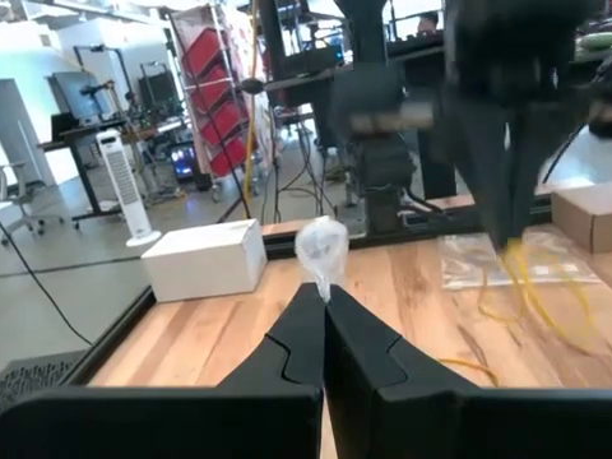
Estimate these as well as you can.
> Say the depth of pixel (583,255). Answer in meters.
approx. 0.519 m
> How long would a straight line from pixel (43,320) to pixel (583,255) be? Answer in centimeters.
approx. 262.1 cm
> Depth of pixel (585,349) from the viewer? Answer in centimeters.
approx. 37.5 cm
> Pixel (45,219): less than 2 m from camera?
no
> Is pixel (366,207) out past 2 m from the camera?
no
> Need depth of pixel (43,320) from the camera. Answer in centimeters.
approx. 229.9 cm
